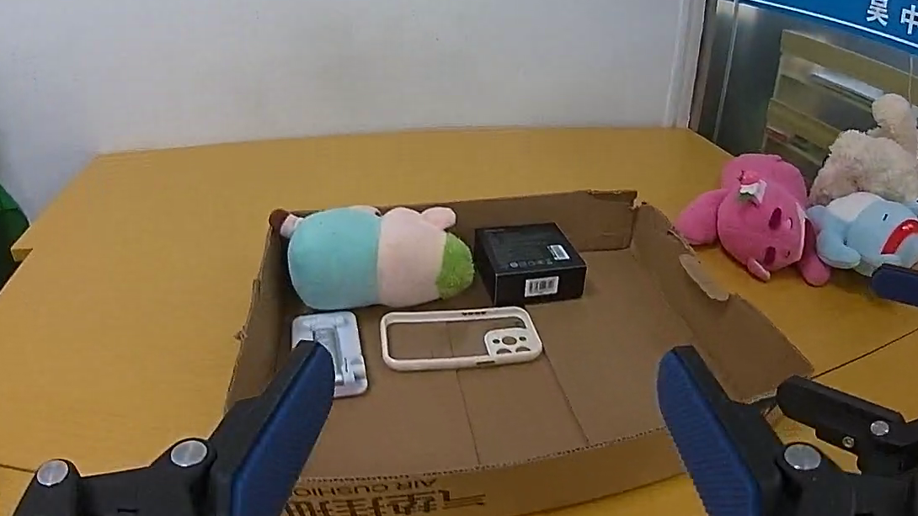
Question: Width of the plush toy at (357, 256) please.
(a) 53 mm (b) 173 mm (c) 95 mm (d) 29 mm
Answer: c

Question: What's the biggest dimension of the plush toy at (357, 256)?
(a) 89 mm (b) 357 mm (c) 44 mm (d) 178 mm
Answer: d

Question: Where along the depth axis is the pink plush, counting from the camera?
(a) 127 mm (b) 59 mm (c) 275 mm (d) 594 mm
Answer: d

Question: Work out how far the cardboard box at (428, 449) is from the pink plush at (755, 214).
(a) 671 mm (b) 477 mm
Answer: b

